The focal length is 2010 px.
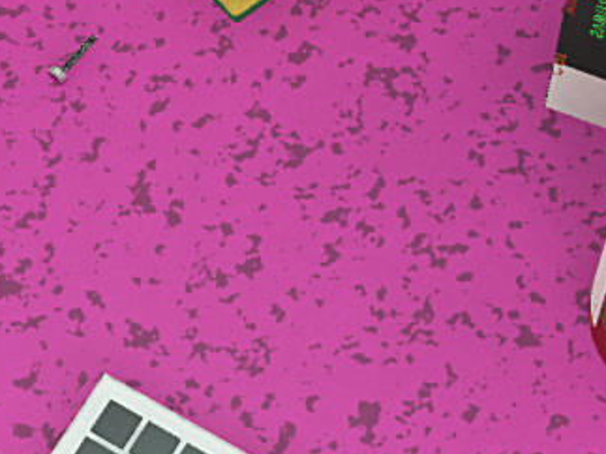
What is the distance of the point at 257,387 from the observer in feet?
2.849

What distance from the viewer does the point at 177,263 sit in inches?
35.16

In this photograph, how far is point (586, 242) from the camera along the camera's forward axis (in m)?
0.896

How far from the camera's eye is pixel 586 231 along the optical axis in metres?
0.898

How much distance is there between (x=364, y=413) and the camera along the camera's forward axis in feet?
2.831

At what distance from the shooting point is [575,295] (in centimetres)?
88.5

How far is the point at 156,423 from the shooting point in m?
0.847
